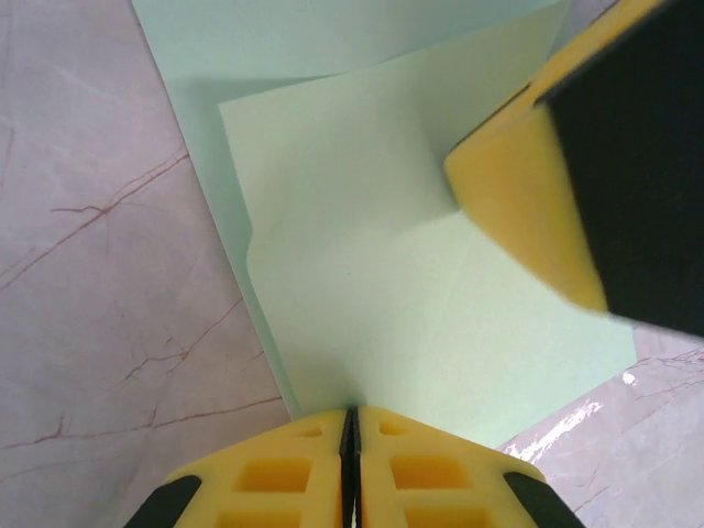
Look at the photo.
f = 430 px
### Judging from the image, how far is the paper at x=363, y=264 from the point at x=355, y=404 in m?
Straight line: 0.030 metres.

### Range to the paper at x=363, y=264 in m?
That's 0.091 metres.

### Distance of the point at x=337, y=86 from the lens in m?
Around 0.086 metres.

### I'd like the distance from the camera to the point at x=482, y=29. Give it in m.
Estimated at 0.096 metres.

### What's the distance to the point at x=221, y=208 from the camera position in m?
0.080 metres, roughly.

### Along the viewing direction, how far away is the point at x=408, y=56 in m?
It's roughly 0.090 metres from the lens.

